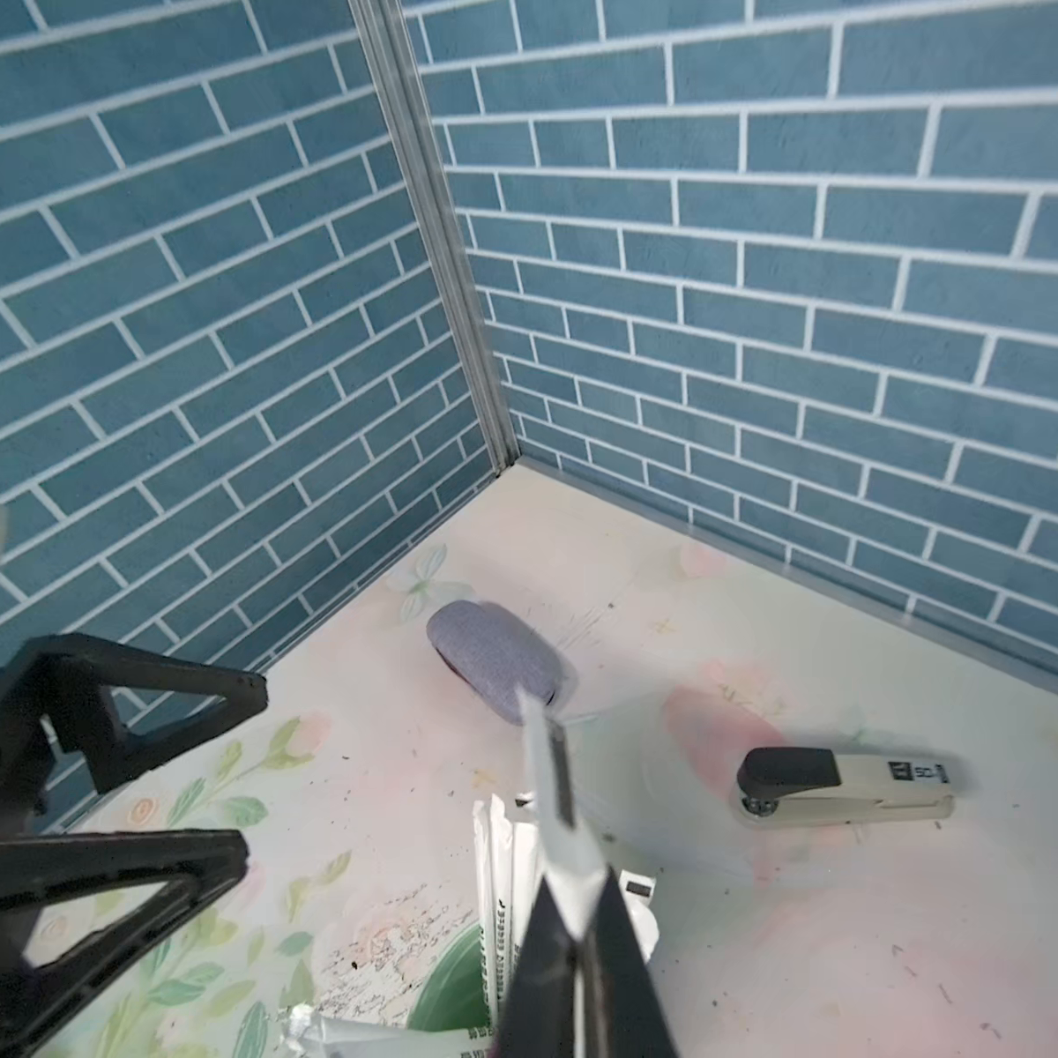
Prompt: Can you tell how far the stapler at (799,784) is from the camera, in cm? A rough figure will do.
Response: 42 cm.

